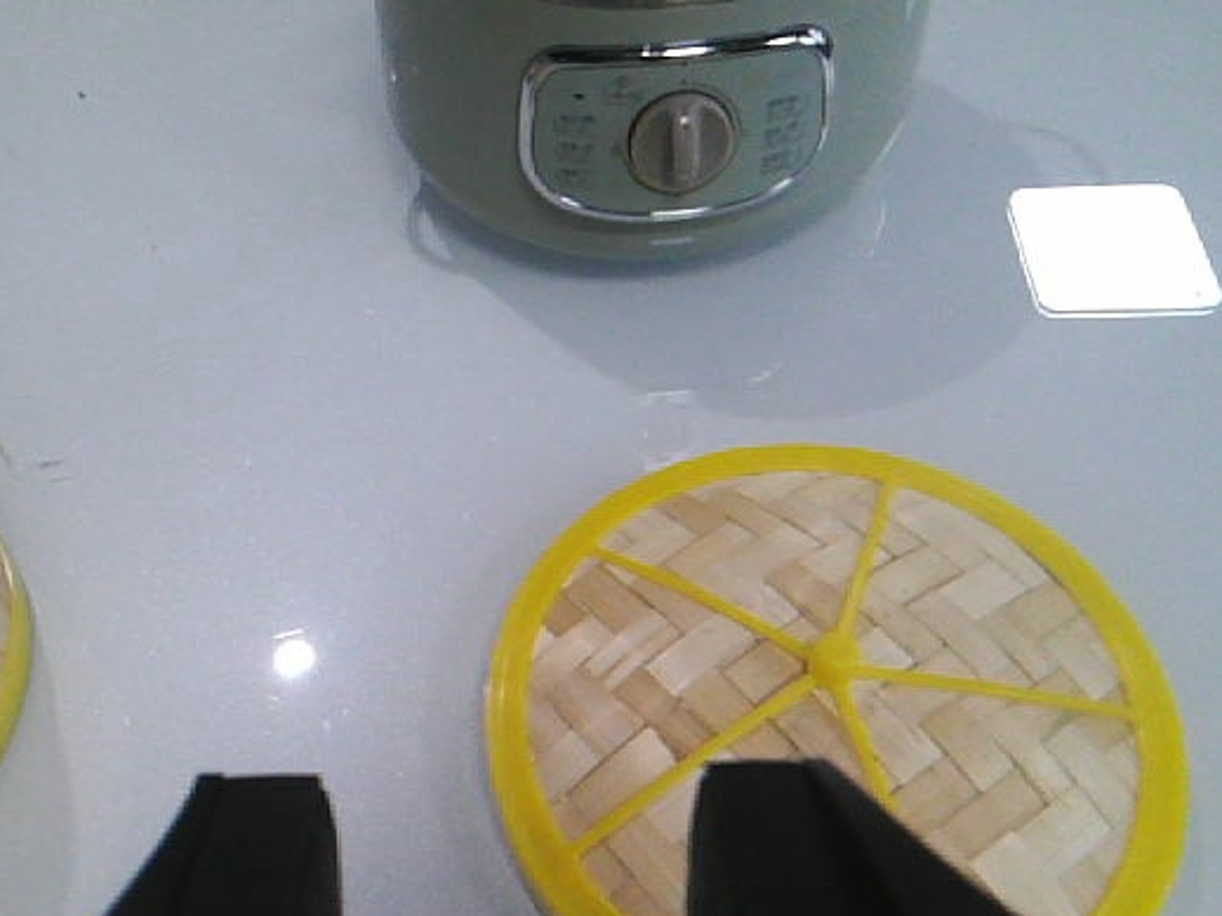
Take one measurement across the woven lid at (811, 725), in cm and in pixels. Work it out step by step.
Physical size ≈ 21.8 cm
Endpoints: (495, 779), (1157, 668)
Size in pixels = √((1157 − 495)² + (779 − 668)²) = 671 px
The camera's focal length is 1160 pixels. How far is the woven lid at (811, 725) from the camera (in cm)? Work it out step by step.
Depth = focal length × physical size / size in pixels = 1160 × 21.8 / 671 = 37.7 cm
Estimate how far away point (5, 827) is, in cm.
39.6
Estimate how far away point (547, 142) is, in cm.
45.7
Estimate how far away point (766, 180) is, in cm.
46.6
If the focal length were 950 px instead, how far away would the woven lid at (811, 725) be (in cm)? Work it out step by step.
Depth = focal length × physical size / size in pixels = 950 × 21.8 / 671 = 30.9 cm
